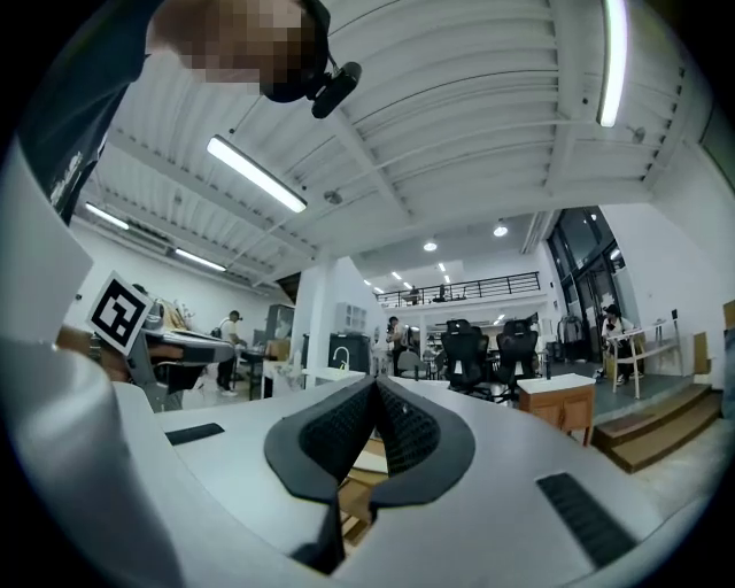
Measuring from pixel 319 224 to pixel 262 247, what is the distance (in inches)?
61.38

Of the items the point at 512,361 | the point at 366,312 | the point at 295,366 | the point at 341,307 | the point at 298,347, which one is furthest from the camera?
the point at 366,312

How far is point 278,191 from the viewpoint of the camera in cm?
146.3

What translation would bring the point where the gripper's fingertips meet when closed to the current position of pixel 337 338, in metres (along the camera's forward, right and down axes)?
(2.482, -0.591, 0.625)

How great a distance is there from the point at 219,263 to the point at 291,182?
3303 millimetres

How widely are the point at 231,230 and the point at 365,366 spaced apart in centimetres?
330.8

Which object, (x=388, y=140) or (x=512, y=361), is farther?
(x=512, y=361)

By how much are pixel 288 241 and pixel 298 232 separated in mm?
214

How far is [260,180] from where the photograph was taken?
131.9 cm

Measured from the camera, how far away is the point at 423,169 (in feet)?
5.060

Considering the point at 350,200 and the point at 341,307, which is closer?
the point at 350,200

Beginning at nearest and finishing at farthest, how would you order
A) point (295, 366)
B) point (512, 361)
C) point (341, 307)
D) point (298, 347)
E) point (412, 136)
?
point (412, 136)
point (512, 361)
point (295, 366)
point (298, 347)
point (341, 307)

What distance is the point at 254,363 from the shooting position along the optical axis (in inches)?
99.28

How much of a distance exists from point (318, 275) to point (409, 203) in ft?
5.816

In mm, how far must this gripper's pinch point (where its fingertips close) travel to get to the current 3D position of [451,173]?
2127

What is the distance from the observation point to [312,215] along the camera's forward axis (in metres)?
2.249

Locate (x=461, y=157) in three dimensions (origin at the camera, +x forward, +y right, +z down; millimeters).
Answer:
(1346, 833, -1338)

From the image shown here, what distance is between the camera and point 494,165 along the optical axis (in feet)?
4.434

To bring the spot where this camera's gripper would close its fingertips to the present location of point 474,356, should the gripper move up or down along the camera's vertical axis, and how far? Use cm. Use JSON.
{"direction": "down", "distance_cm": 67.9}

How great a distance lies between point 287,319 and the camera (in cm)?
379.3

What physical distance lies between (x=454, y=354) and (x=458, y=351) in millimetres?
68

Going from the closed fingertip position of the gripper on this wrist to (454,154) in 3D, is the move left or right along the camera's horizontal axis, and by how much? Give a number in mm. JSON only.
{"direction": "right", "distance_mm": 762}

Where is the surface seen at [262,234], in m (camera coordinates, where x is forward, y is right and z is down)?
(2.433, -1.831, -0.957)

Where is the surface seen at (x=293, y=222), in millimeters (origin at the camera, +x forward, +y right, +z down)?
(2381, -1252, -1092)

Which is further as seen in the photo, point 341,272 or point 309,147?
point 341,272

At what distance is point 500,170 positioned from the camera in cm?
138.0

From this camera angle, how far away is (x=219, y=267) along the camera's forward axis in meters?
3.180
